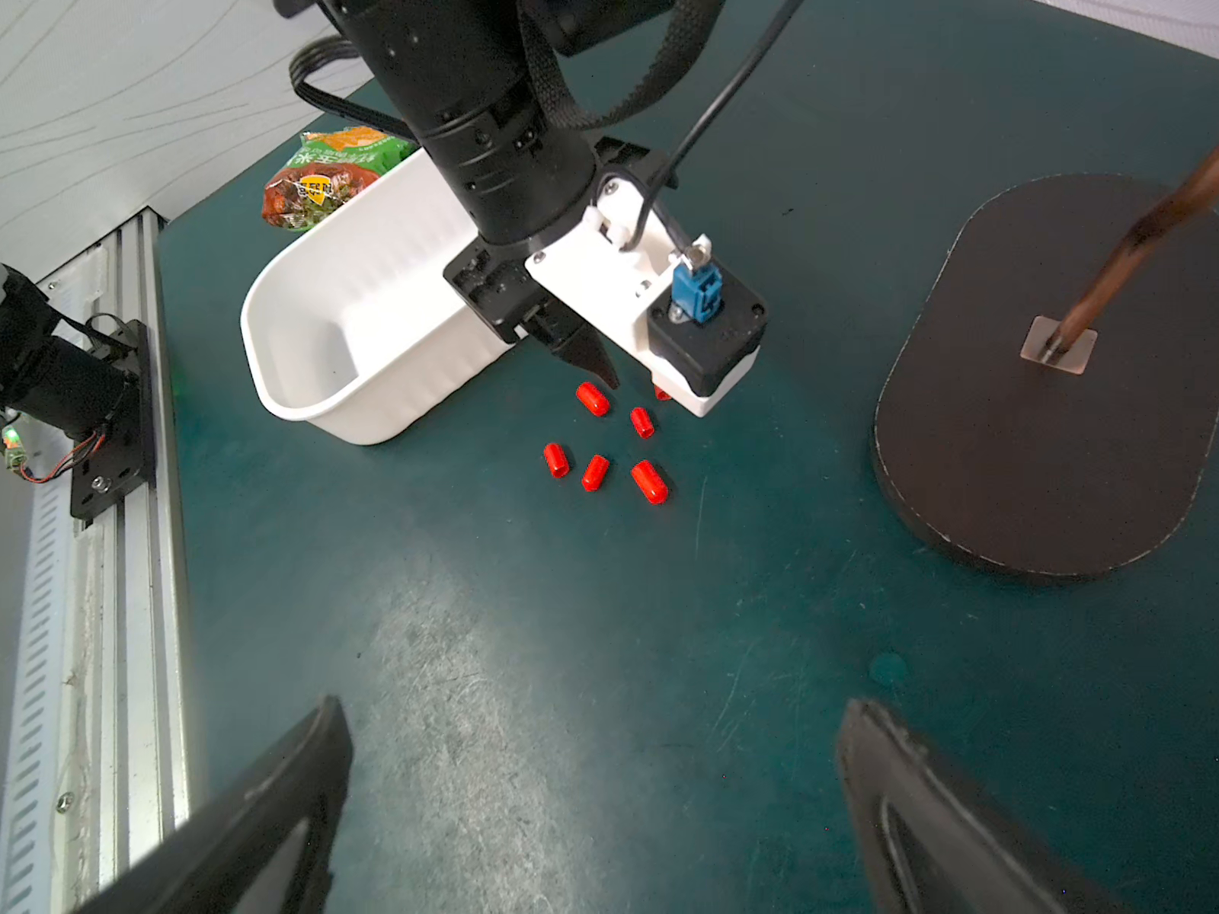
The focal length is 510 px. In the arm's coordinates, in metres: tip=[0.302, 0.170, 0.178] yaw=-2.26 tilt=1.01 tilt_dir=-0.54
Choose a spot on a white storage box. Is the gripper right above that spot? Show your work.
White storage box: pixel (362, 334)
Spot straight below the gripper: (673, 756)
Offset right in the picture ≈ -0.238 m
Offset up in the picture ≈ 0.289 m
Picture right, in the arm's axes = (cos(yaw), sin(yaw)) = (cos(-2.26), sin(-2.26)) = (-0.636, -0.772)
Picture up, in the arm's axes = (-sin(yaw), cos(yaw)) = (0.772, -0.636)
Move = offset right * picture right + offset up * picture up = -0.238 * (-0.636, -0.772) + 0.289 * (0.772, -0.636) = (0.374, 0.000) m
Goal = tip + move = (0.302, 0.170) + (0.374, 0.000) = (0.676, 0.170) m
Distance to move = sqrt(0.374^2 + 0.000^2) = 0.374 m
Lined up (within 0.02 m)? 0.374 >= 0.02, so no
